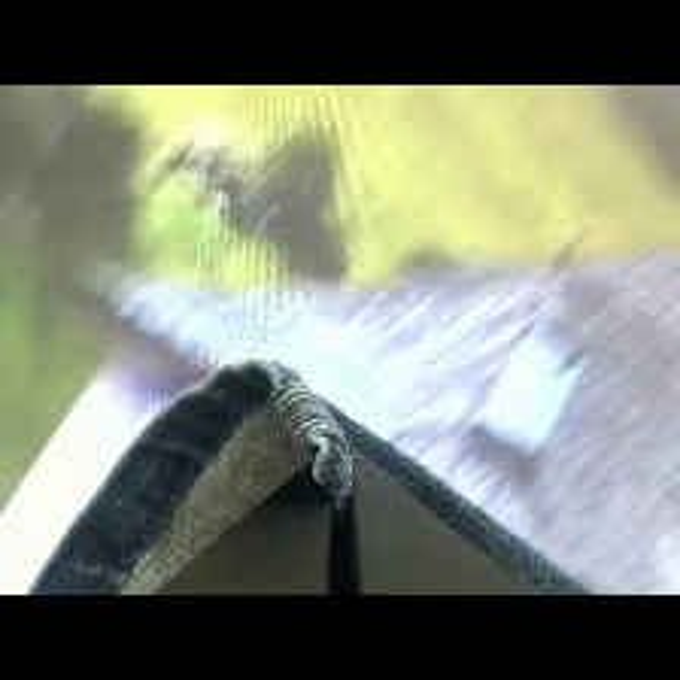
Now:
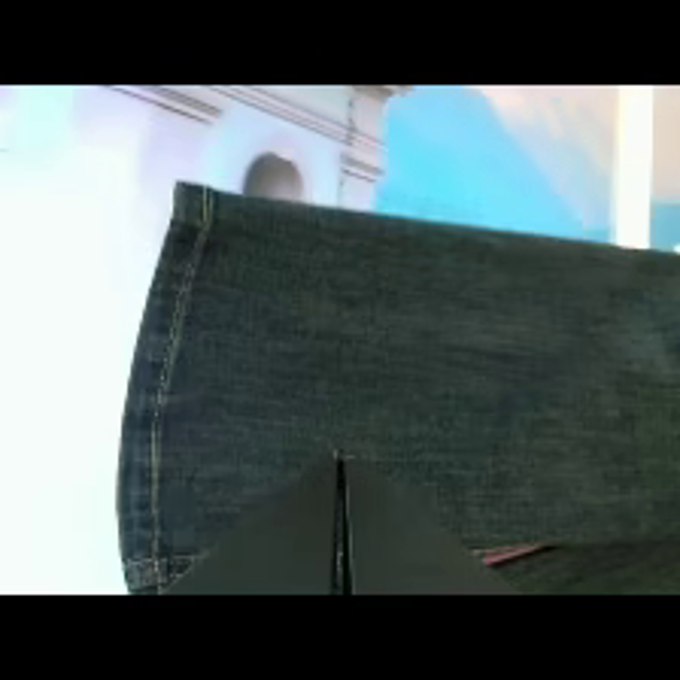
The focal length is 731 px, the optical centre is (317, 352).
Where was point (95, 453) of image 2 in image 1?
out of view
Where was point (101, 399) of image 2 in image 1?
out of view
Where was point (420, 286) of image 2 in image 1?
out of view
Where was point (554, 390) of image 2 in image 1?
out of view
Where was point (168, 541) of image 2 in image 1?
out of view
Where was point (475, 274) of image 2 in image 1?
out of view
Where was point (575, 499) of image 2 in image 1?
out of view
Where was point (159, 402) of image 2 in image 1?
out of view
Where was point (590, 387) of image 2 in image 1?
out of view
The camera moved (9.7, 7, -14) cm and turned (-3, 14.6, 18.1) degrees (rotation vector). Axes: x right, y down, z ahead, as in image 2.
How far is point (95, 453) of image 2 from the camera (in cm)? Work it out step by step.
Match in image 1: out of view, so can't triangulate
Estimated depth ≈ 34.0 cm
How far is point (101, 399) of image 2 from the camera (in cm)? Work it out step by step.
Match in image 1: out of view, so can't triangulate
Estimated depth ≈ 34.5 cm
